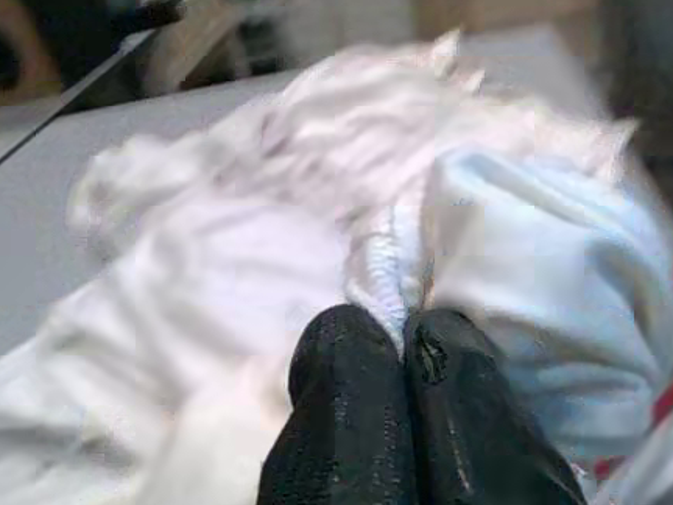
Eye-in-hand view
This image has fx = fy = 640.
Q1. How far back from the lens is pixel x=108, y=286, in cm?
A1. 43.4

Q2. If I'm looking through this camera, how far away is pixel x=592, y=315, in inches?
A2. 3.7

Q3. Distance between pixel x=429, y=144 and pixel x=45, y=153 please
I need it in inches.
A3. 20.3

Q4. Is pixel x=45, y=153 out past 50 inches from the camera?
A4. no

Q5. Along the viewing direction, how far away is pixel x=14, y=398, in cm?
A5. 37.9

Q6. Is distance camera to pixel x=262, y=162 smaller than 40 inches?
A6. yes

